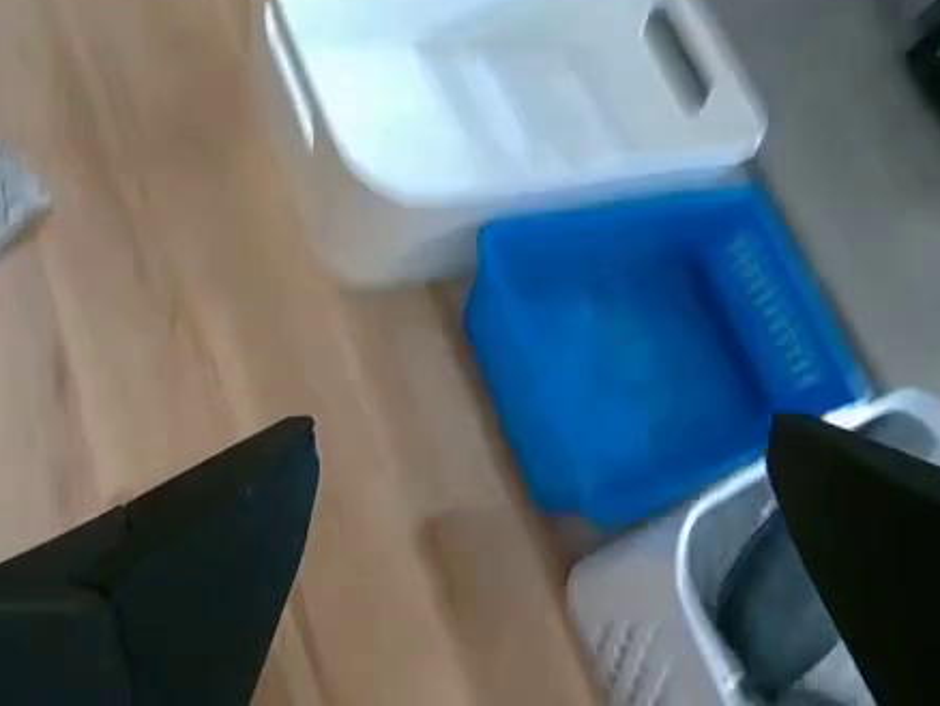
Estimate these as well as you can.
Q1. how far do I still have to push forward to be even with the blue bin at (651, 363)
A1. About 0.20 m, forward only.

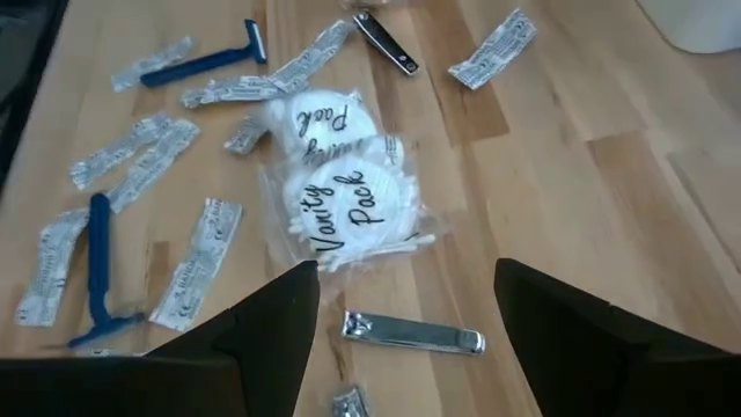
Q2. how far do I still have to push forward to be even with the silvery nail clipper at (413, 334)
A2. About 0.07 m, forward only.

